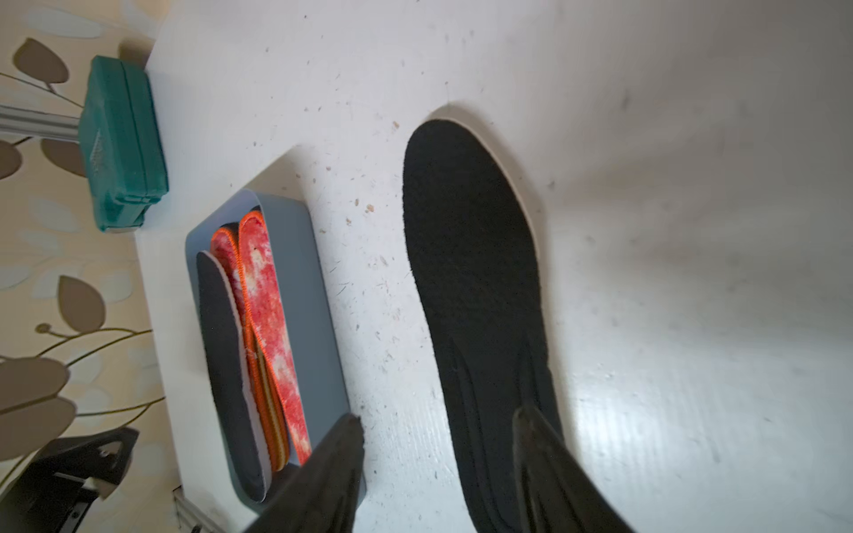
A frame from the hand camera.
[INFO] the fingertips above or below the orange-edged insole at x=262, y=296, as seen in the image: below
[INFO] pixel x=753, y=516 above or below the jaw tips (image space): below
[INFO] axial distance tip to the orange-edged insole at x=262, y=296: 145 millimetres
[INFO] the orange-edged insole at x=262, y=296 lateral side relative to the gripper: left
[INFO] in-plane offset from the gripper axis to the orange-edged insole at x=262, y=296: left by 144 millimetres, then down by 47 millimetres
